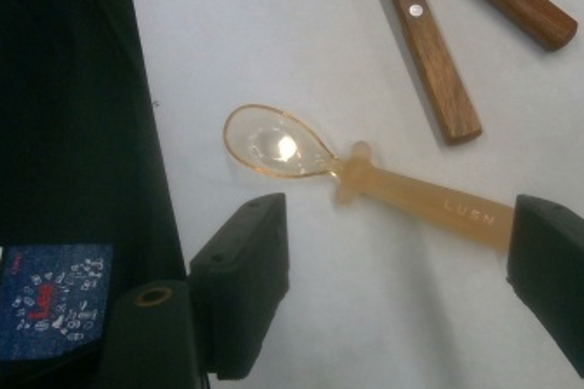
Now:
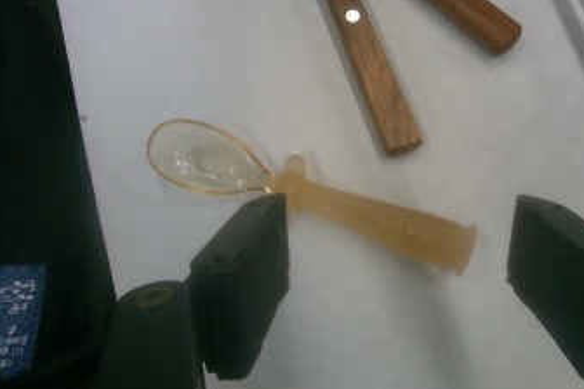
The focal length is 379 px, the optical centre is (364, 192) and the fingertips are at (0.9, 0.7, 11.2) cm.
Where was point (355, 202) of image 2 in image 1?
[418, 187]
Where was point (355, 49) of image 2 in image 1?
[418, 42]
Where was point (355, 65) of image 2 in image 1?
[418, 57]
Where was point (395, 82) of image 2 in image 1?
[456, 74]
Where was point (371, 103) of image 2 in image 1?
[433, 93]
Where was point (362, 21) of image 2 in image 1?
[425, 16]
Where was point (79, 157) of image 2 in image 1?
[151, 140]
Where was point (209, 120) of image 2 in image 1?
[279, 106]
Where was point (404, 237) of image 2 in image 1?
[469, 221]
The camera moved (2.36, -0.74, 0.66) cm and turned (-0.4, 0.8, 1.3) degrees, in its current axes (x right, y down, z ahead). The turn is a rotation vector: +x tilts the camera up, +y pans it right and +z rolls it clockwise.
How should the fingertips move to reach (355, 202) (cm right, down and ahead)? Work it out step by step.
In image 1: (418, 187)
Lens distortion: small
Corrected for the turn = (418, 187) rotated by (0.4, -0.8, -1.3) degrees = (412, 183)
Shift in x = 412 - 355 = 57 px
Pixels from centre = 412 - 364 = 48 px
Depth = (focal length * move right - pixels from centre * move ahead) / shift = (379 * 2.36 - 48 * 0.66) / 57 = (894.44 - 31.68) / 57 = 862.76 / 57 = 15.1 cm
Right of the camera = (x - centre x) * depth / focal length = (355 - 364) * 15.1 / 379 = -0.4 cm
Down from the camera = (y - centre y) * depth / focal length = (202 - 192) * 15.1 / 379 = 0.4 cm
Offset = (right, down, depth) - fingertips = (-0.4, 0.4, 15.1) - (0.9, 0.7, 11.2) = (-1.3, -0.3, 3.9) cm
Would closing now pinch that exact spot? no
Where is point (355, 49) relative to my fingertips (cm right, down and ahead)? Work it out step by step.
In image 1: (418, 42)
Lens distortion: small
Corrected for the turn = (418, 42) rotated by (0.4, -0.8, -1.3) degrees = (409, 38)
Shift in x = 409 - 355 = 54 px
Pixels from centre = 409 - 364 = 45 px
Depth = (focal length * move right - pixels from centre * move ahead) / shift = (379 * 2.36 - 45 * 0.66) / 54 = (894.44 - 29.7) / 54 = 864.74 / 54 = 16.0 cm
Right of the camera = (x - centre x) * depth / focal length = (355 - 364) * 16.0 / 379 = -0.4 cm
Down from the camera = (y - centre y) * depth / focal length = (49 - 192) * 16.0 / 379 = -6.0 cm
Offset = (right, down, depth) - fingertips = (-0.4, -6.0, 16.0) - (0.9, 0.7, 11.2) = (-1.3, -6.7, 4.8) cm
Would closing now pinch that exact spot? no
